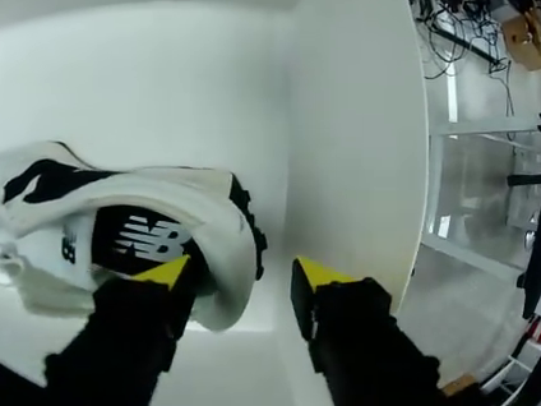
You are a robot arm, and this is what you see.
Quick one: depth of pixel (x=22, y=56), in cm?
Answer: 14.5 cm
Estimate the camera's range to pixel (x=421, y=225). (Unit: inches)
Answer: 3.3 in
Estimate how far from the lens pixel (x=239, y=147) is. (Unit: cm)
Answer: 20.4 cm
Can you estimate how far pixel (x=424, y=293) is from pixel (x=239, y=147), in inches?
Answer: 62.6 in
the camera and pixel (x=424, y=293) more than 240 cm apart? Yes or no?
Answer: no
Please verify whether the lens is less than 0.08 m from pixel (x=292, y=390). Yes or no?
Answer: no
